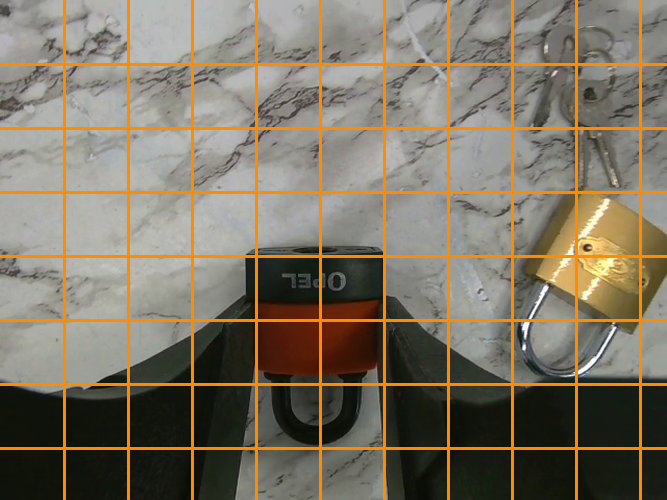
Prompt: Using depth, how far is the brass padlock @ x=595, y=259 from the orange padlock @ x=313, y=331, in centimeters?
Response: 10.8

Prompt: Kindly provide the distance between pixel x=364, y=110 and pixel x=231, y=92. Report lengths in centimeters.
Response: 5.1

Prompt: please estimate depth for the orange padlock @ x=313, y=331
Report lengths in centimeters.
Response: 13.1

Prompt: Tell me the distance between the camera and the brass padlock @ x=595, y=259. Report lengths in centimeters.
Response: 15.0

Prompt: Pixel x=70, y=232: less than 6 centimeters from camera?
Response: Nope.

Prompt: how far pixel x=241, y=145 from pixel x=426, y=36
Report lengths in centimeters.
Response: 8.4

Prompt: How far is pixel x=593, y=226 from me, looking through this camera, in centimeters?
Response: 15.1

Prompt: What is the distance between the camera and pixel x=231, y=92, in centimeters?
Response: 15.4

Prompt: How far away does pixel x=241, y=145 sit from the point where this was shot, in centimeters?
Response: 15.5

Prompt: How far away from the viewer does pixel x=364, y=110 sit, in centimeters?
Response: 15.8

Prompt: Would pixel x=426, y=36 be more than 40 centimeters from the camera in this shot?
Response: Nope.

